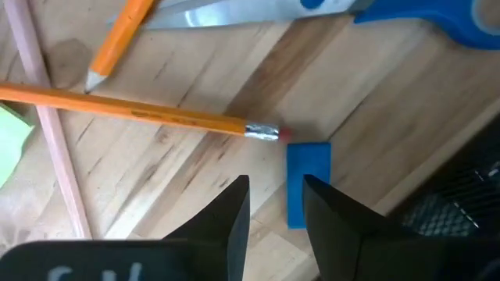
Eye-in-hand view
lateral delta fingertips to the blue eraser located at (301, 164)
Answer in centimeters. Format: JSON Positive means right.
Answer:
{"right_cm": 1.1}
